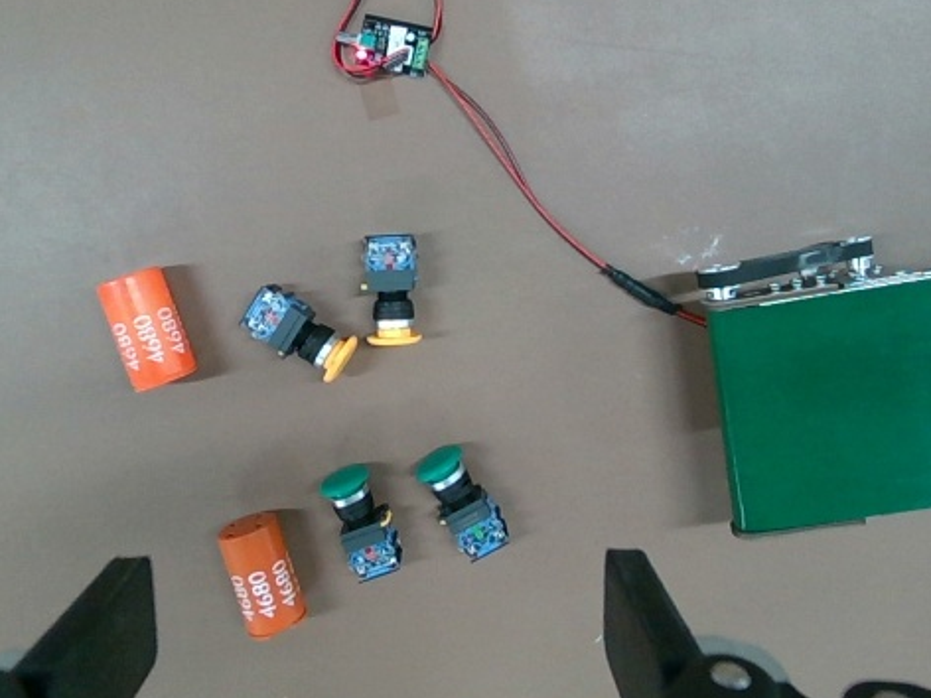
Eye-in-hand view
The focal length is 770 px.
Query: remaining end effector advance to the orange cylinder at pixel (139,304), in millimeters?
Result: 366 mm
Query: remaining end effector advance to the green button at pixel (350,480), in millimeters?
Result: 378 mm
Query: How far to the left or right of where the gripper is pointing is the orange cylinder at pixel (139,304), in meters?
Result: left 0.194 m
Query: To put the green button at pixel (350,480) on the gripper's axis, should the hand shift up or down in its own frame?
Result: down
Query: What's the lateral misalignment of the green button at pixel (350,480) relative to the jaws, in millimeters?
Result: left 50 mm
